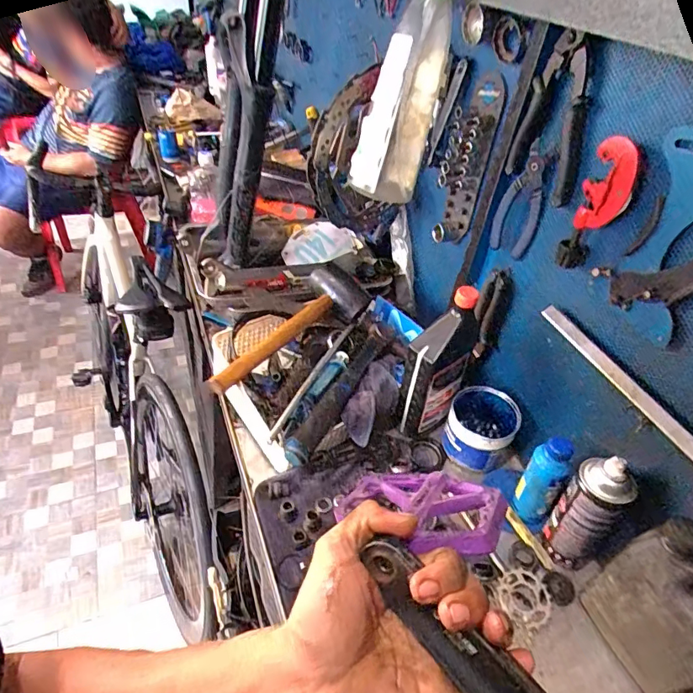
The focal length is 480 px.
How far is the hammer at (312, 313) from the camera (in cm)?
79.6
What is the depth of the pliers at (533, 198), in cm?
66.8
